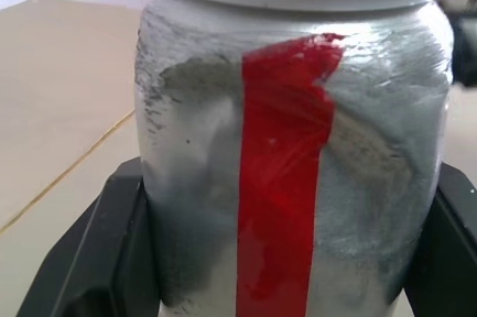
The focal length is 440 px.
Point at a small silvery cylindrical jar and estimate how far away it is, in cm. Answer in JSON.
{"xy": [294, 48], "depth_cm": 5.6}
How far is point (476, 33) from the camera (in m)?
0.286
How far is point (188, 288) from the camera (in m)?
0.075
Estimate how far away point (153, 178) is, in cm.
7.0
